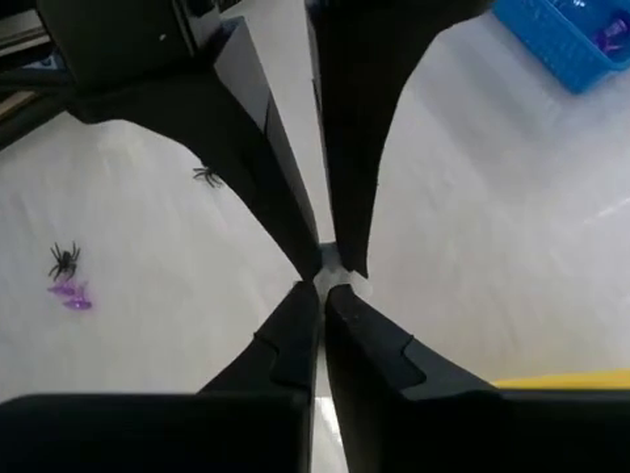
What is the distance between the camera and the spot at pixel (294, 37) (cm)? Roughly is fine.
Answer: Its depth is about 37 centimetres.
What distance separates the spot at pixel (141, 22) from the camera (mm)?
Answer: Maybe 68 millimetres.
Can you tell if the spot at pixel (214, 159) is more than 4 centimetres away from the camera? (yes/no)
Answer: Yes
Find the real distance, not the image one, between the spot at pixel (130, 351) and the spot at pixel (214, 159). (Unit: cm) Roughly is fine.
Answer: About 28 centimetres.
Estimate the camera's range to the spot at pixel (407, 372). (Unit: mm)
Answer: It's roughly 65 millimetres from the lens.
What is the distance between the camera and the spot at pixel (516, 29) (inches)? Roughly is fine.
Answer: Estimated at 13 inches.
